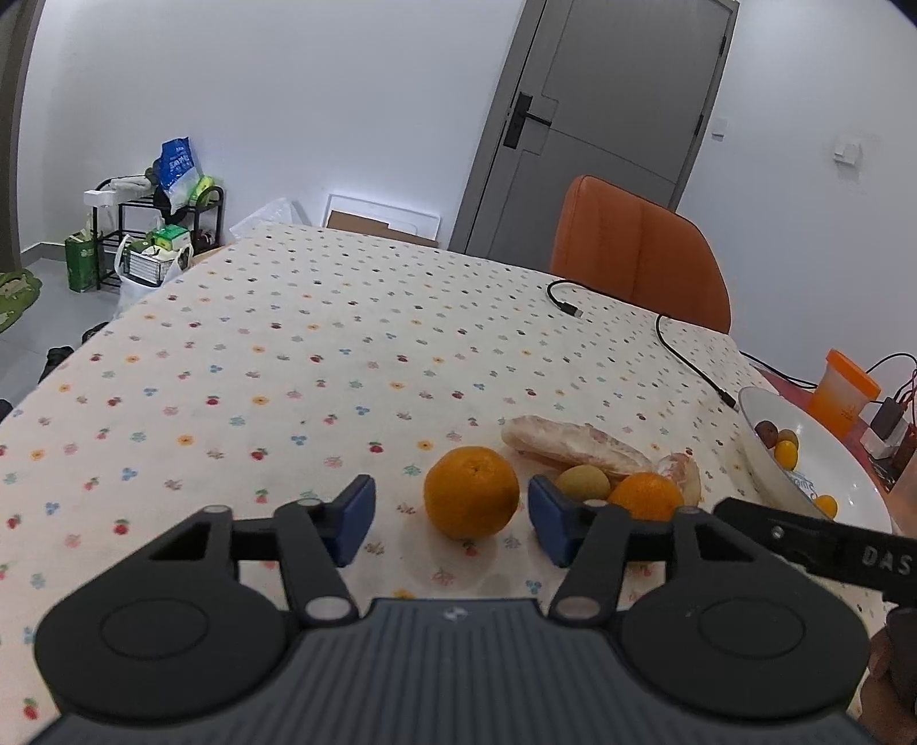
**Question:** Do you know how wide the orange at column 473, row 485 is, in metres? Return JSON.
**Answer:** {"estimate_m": 0.037}

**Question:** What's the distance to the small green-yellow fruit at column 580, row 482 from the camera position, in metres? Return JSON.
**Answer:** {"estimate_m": 0.191}

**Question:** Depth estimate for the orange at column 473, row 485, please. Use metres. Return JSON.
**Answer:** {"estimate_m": 0.158}

